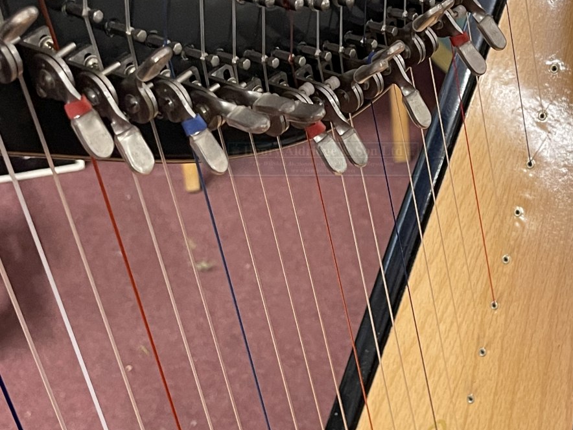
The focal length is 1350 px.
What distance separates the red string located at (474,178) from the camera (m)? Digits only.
0.647
